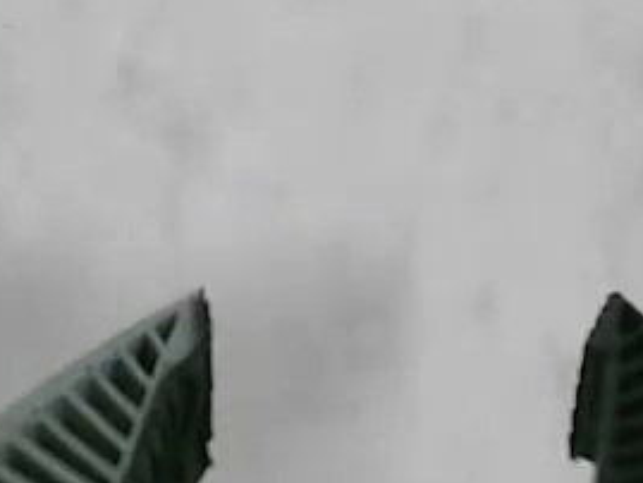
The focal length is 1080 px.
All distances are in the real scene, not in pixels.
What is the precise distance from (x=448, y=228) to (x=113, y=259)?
0.168 feet

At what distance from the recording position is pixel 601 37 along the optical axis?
172mm

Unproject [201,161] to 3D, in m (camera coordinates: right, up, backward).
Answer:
(-0.019, 0.013, -0.169)

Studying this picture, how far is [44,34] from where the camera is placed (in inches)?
6.90

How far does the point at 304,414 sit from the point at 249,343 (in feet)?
0.04

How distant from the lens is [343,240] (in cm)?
16.5

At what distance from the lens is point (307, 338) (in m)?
0.16

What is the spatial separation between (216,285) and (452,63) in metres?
0.05

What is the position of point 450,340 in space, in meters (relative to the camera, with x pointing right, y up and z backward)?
(0.019, -0.014, -0.160)

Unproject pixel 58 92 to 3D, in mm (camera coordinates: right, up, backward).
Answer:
(-43, 24, -172)

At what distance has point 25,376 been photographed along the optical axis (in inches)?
6.34

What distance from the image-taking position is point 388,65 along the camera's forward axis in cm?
17.2

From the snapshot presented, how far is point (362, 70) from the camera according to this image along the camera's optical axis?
172mm

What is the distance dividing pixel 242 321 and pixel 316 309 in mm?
11

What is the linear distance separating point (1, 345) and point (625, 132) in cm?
10.0

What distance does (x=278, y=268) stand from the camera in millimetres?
164

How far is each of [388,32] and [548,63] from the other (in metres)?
0.03

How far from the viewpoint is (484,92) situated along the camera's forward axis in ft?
0.56
